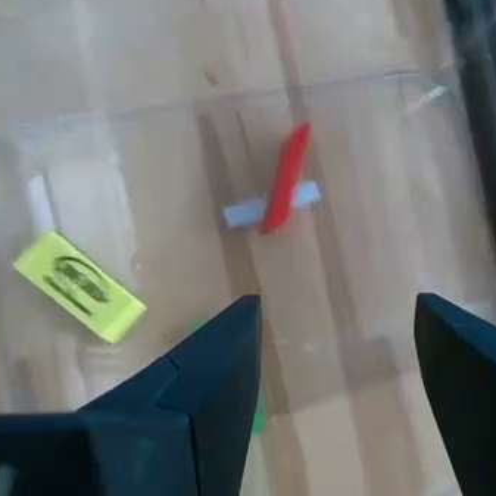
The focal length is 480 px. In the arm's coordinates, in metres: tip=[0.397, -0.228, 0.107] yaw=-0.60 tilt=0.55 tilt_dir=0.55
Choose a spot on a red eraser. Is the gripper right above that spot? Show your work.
Red eraser: pixel (289, 180)
Where the gripper would land: (262, 304)
Offset right in the picture ≈ 0.012 m
Offset up in the picture ≈ 0.058 m
Picture right, in the arm's axes = (cos(yaw), sin(yaw)) = (cos(-0.60), sin(-0.60)) = (0.825, -0.565)
Picture up, in the arm's axes = (-sin(yaw), cos(yaw)) = (0.565, 0.825)
Move = offset right × picture right + offset up × picture up = 0.012 × (0.825, -0.565) + 0.058 × (0.565, 0.825) = (0.043, 0.041) m
New position = tip + move = (0.397, -0.228) + (0.043, 0.041) = (0.440, -0.187) m
Length of the move = √(0.043² + 0.041²) = 0.059 m
Lined up (within 0.02 m)? 0.059 ≥ 0.02, so no
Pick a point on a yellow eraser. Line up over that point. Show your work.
Yellow eraser: pixel (80, 286)
Where the gripper would land: (262, 304)
Offset right in the picture ≈ -0.075 m
Offset up in the picture ≈ 0.007 m
Picture right, in the arm's axes = (cos(yaw), sin(yaw)) = (cos(-0.60), sin(-0.60)) = (0.825, -0.565)
Picture up, in the arm's axes = (-sin(yaw), cos(yaw)) = (0.565, 0.825)
Move = offset right × picture right + offset up × picture up = -0.075 × (0.825, -0.565) + 0.007 × (0.565, 0.825) = (-0.058, 0.048) m
New position = tip + move = (0.397, -0.228) + (-0.058, 0.048) = (0.339, -0.180) m
Length of the move = √((-0.058)² + 0.048²) = 0.075 m
Lined up before moving (within 0.02 m)? 0.075 ≥ 0.02, so no
